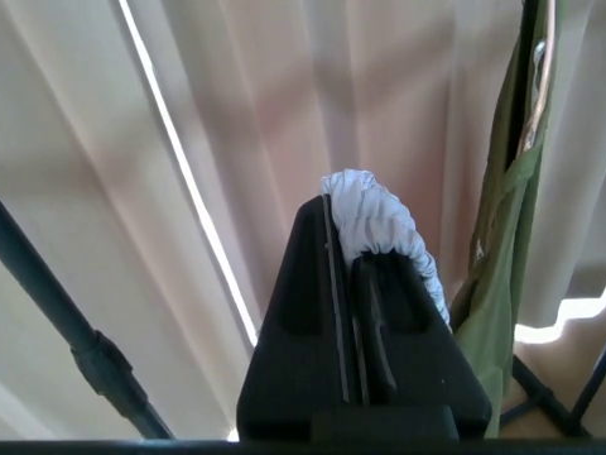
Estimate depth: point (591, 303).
1150 millimetres
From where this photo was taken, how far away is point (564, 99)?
666 millimetres
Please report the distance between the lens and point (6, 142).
457 millimetres
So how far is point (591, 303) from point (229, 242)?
1091 millimetres
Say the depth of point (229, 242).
607 millimetres
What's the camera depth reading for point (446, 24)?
537 millimetres
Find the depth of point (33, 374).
678 millimetres
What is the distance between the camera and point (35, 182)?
496 millimetres
